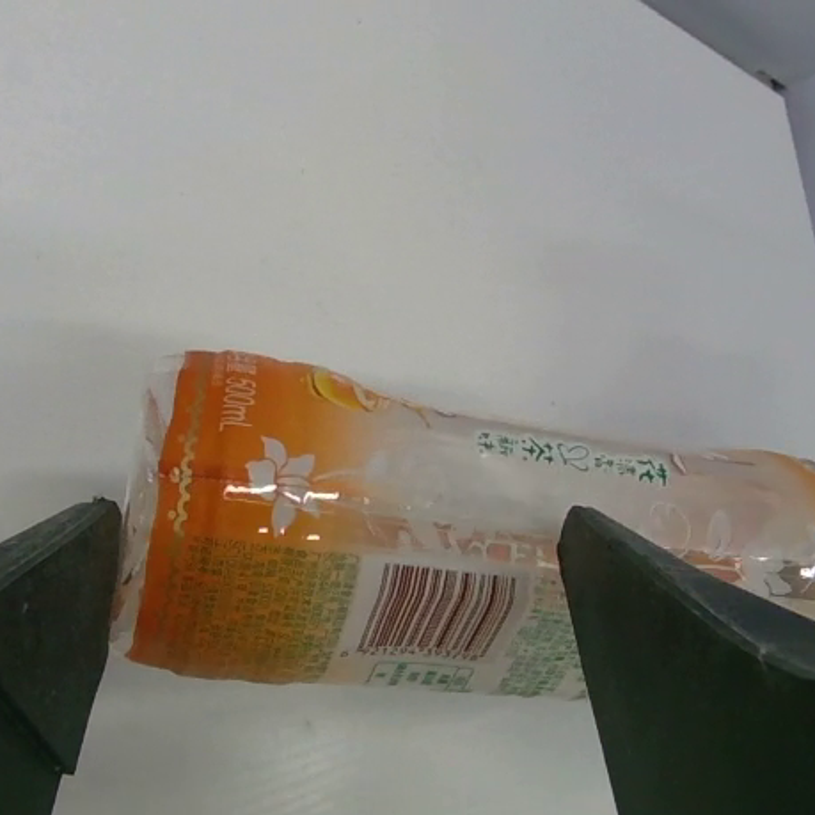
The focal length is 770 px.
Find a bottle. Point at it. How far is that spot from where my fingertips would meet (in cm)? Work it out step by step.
Where the fingertips would meet: at (344, 521), depth ~ 14.9 cm
Bottle: at (345, 515), depth ~ 13.3 cm
Forward = object depth - fingertip depth = 13.3 - 14.9 = -1.6 cm
Right of the fingertips ~ 0.1 cm
Down from the fingertips ~ -0.3 cm
Total distance = sqrt(forward**2 + right**2 + down**2) = sqrt((-1.6)**2 + 0.1**2 + (-0.3)**2) = 1.6 cm
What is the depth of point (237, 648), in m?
0.14
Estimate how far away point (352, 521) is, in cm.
13.3
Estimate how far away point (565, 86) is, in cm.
46.7
